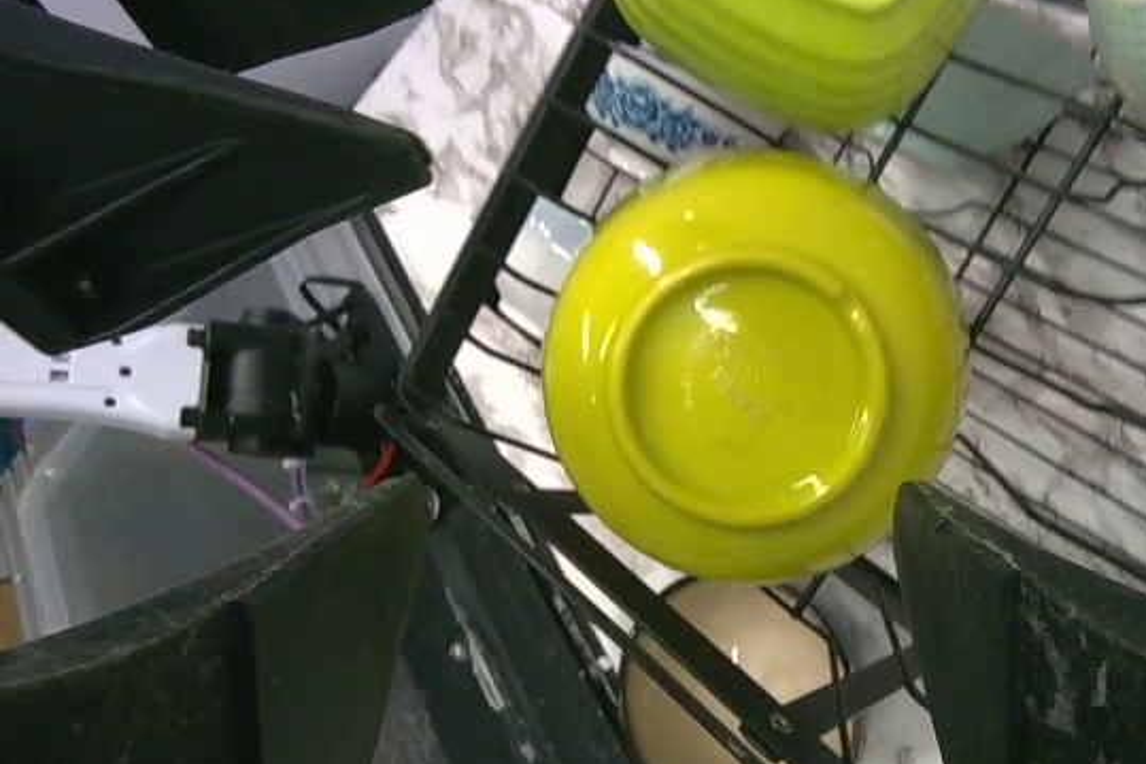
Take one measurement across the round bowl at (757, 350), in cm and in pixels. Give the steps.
Actual span ≈ 9.5 cm
Opposite edges: (615, 529), (893, 204)
Span in pixels = √((893 - 615)² + (529 - 204)²) = 428 px
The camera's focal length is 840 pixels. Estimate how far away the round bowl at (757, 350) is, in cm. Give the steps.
Depth = focal length × actual span / span in pixels = 840 × 9.5 / 428 = 18.6 cm
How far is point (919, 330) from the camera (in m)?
0.174
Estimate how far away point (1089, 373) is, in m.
0.385
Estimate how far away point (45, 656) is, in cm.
7.5
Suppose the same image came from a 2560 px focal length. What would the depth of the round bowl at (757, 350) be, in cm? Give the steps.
Depth = focal length × actual span / span in pixels = 2560 × 9.5 / 428 = 56.8 cm
